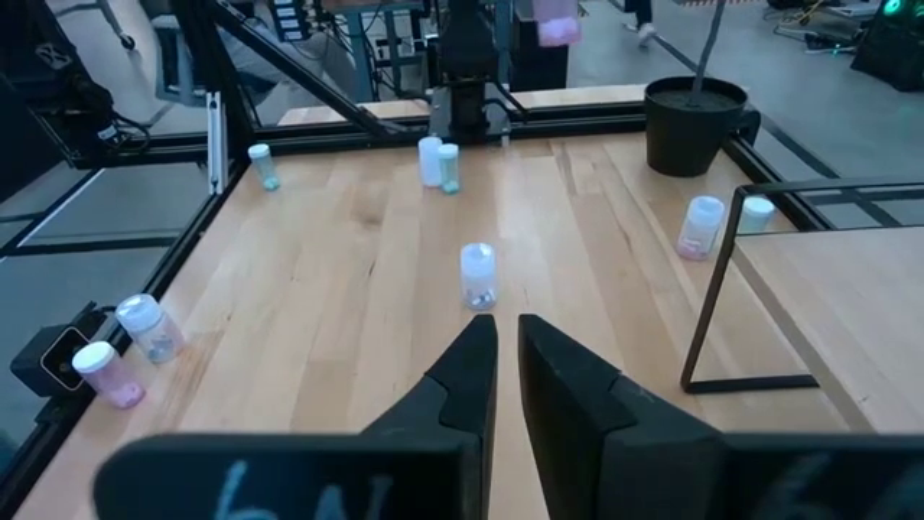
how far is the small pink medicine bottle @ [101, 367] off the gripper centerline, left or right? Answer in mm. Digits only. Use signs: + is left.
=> 300
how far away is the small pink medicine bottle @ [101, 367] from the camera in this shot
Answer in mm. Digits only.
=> 369
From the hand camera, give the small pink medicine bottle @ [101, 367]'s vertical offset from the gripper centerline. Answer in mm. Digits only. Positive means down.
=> 158
